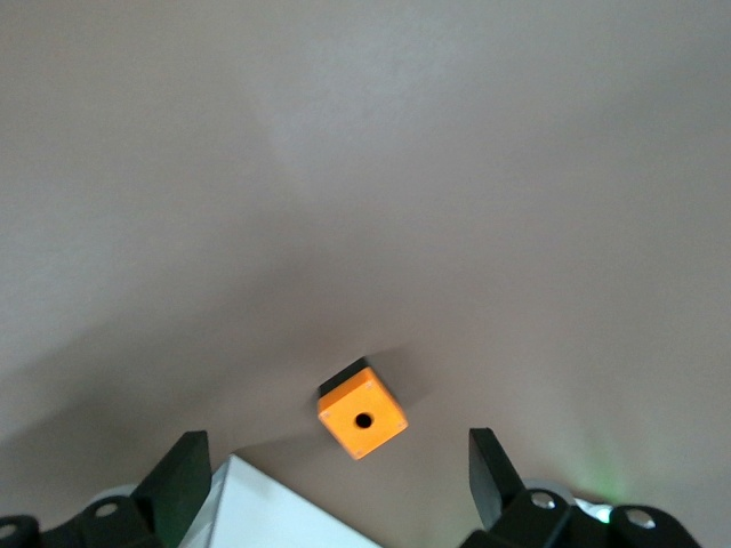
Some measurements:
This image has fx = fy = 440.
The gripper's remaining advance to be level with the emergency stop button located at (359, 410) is 31.6 cm.
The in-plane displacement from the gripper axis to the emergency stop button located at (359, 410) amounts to 0.4 cm to the right and 12.8 cm down.
